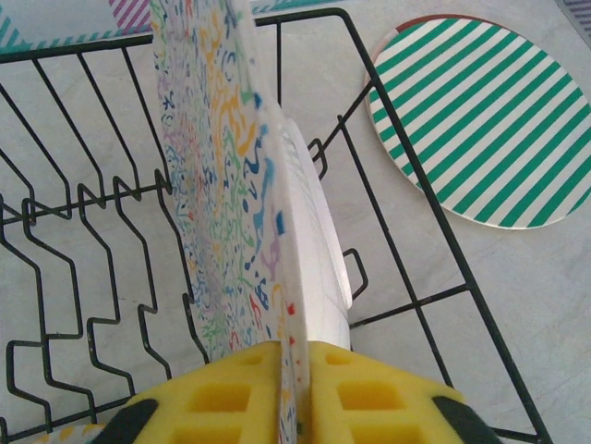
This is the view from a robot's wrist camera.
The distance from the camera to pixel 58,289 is 272 millimetres.
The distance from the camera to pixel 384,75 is 376 millimetres.
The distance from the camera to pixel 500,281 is 325 millimetres.
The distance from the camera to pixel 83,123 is 323 millimetres.
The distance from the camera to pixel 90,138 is 319 millimetres.
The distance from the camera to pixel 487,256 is 332 millimetres.
